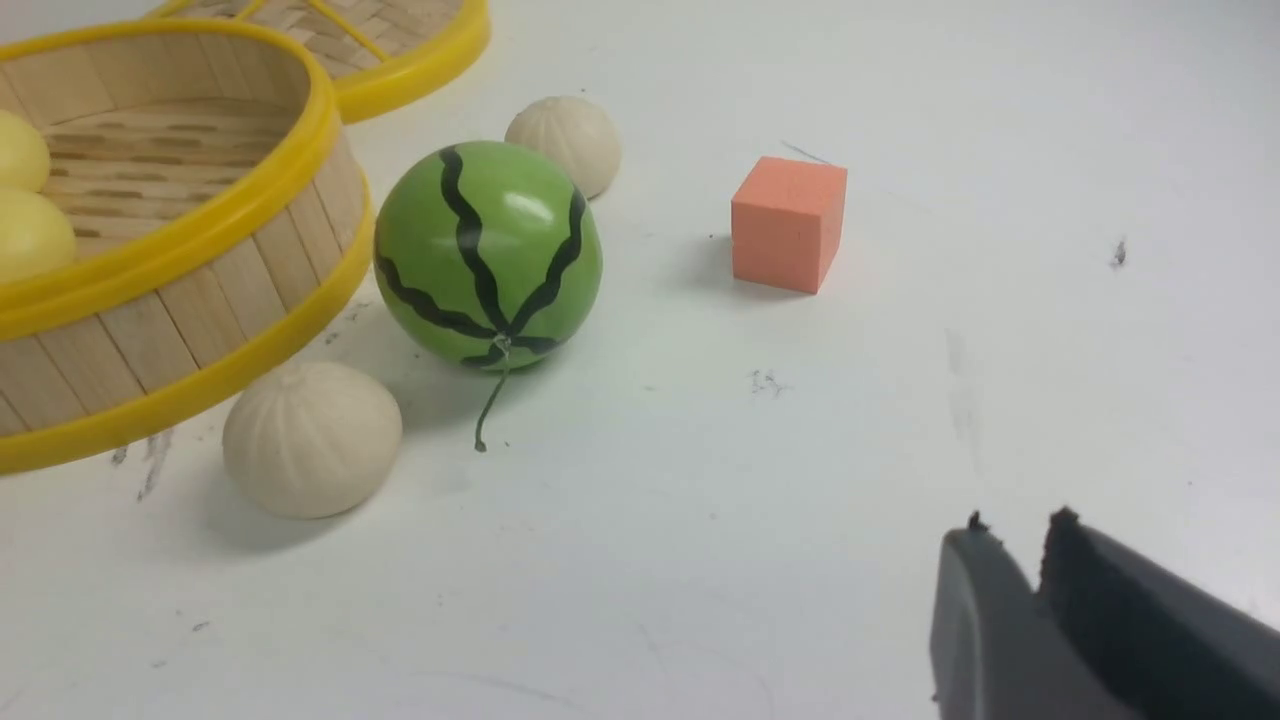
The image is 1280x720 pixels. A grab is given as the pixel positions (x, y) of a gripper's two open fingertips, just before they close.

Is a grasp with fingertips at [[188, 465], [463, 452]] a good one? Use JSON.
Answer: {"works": true}

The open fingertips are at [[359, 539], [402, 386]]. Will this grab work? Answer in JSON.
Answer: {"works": false, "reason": "blocked"}

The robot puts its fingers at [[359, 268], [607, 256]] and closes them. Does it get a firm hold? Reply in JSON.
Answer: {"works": true}

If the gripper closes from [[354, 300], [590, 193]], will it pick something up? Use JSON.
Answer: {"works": true}

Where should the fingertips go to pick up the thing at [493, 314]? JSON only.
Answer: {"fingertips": [[358, 259], [617, 254]]}

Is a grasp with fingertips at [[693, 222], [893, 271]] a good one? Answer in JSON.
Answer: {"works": true}

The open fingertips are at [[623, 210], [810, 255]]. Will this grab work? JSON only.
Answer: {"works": false, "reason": "finger_hits_object"}

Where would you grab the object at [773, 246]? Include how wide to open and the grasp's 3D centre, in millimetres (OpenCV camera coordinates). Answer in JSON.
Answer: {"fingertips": [[721, 228], [863, 254]], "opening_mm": 57, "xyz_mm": [50, -52, 348]}

